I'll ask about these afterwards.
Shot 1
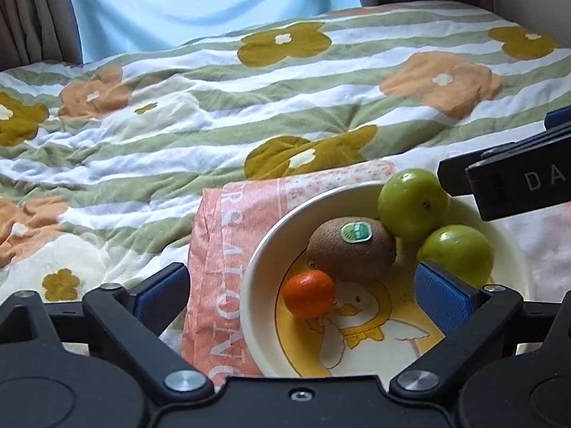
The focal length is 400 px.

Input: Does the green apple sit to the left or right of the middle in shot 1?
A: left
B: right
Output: B: right
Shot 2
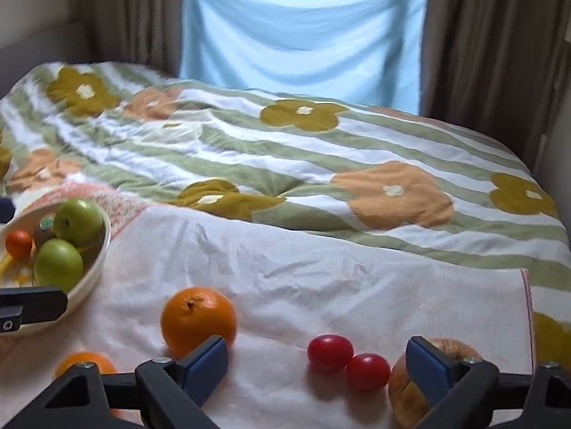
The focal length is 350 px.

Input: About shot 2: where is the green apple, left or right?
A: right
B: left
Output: B: left
